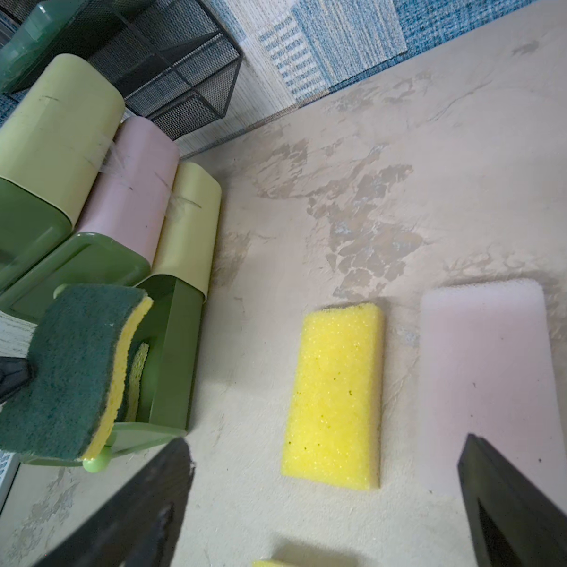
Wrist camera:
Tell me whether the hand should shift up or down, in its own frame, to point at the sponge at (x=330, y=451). down
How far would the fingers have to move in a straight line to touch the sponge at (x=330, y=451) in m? 0.132 meters
